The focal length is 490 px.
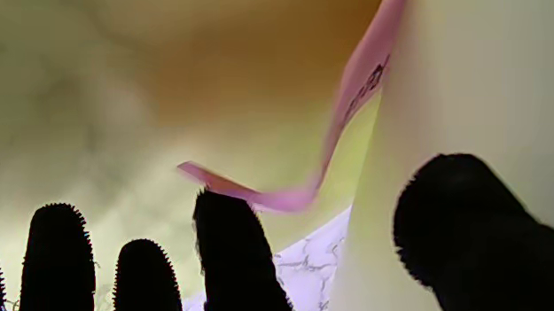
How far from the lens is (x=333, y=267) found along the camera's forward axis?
0.39 m

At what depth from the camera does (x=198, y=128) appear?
0.20 meters

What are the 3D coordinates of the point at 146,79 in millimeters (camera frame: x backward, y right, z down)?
(-165, -46, -27)

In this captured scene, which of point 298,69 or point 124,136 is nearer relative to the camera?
point 124,136

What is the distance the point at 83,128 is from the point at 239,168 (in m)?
0.09

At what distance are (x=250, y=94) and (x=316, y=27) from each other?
3.9 centimetres

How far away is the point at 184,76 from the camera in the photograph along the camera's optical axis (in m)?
0.18

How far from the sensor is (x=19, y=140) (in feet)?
0.47

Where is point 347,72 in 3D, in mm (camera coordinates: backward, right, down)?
(-246, 32, -40)

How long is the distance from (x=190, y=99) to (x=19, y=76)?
0.07 metres

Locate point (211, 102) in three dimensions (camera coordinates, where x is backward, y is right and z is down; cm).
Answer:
(-19.4, -2.7, -2.1)

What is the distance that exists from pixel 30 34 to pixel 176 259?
14.3cm

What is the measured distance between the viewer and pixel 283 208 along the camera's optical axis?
284 millimetres

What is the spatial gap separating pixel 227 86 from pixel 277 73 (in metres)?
0.03

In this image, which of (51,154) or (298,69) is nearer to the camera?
(51,154)

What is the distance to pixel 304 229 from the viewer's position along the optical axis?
318 mm

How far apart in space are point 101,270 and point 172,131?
73mm

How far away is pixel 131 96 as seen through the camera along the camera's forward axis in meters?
0.16

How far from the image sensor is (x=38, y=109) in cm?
14.1

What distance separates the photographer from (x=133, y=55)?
0.511 feet
